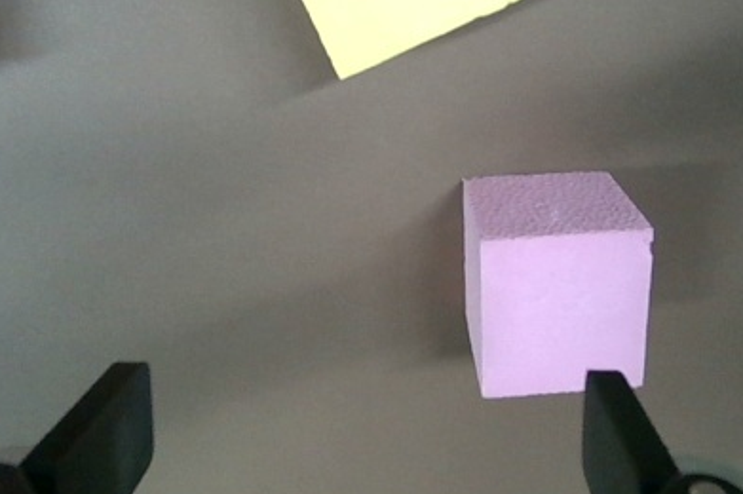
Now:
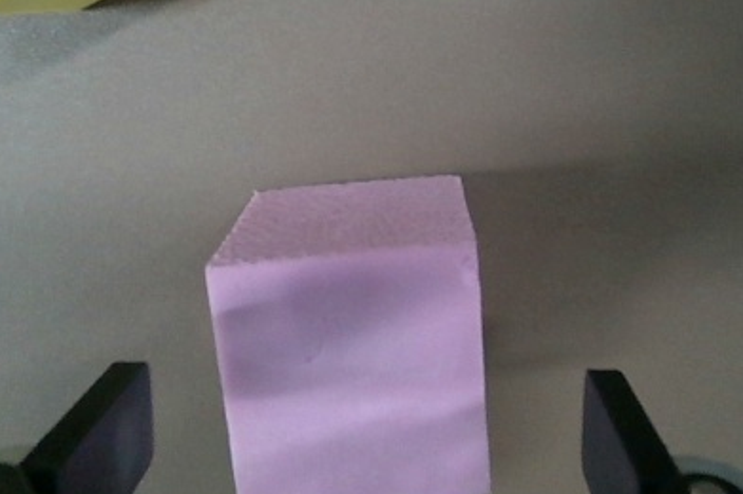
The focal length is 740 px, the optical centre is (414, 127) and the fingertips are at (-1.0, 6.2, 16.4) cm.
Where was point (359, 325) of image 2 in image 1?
[572, 279]
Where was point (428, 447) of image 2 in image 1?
[606, 356]
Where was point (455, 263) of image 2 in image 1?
[638, 241]
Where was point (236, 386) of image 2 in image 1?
[489, 315]
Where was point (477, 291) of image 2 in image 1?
[650, 259]
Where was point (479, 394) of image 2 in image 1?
[643, 323]
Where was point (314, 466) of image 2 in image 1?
[532, 366]
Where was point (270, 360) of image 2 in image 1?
[513, 299]
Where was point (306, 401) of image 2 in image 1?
[533, 326]
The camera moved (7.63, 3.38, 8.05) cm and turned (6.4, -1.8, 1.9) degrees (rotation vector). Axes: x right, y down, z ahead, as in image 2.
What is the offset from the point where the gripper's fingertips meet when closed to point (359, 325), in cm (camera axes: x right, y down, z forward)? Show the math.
In image 1: (572, 279)
Lens distortion: small
Without the rotation = (572, 279) rotated by (-6.4, 1.8, -1.9) degrees = (608, 363)
Shift in x = 608 − 359 = 249 px
Pixels from centre = 608 − 414 = 194 px
Depth = (focal length × move right − pixels from centre × move ahead) ÷ shift = (740 × 7.63 − 194 × 8.05) ÷ 249 = (5646.2 − 1561.7) ÷ 249 = 4084.5 ÷ 249 = 16.4 cm
Right of the camera = (x − centre x) × depth ÷ focal length = (359 − 414) × 16.4 ÷ 740 = -1.2 cm
Down from the camera = (y − centre y) × depth ÷ focal length = (325 − 127) × 16.4 ÷ 740 = 4.4 cm
From the fingertips = (right, down, depth) − fingertips = (-1.2, 4.4, 16.4) − (-1.0, 6.2, 16.4) = (-0.2, -1.8, 0.0) cm
Between the fingers? no
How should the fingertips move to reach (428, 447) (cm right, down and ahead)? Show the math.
In image 1: (606, 356)
Lens distortion: small
Without the rotation = (606, 356) rotated by (-6.4, 1.8, -1.9) degrees = (649, 445)
Shift in x = 649 − 428 = 221 px
Pixels from centre = 649 − 414 = 235 px
Depth = (focal length × move right − pixels from centre × move ahead) ÷ shift = (740 × 7.63 − 235 × 8.05) ÷ 221 = (5646.2 − 1891.75) ÷ 221 = 3754.45 ÷ 221 = 17.0 cm
Right of the camera = (x − centre x) × depth ÷ focal length = (428 − 414) × 17.0 ÷ 740 = 0.3 cm
Down from the camera = (y − centre y) × depth ÷ focal length = (447 − 127) × 17.0 ÷ 740 = 7.4 cm
From the fingertips = (right, down, depth) − fingertips = (0.3, 7.4, 17.0) − (-1.0, 6.2, 16.4) = (1.3, 1.2, 0.6) cm
Between the fingers? maybe
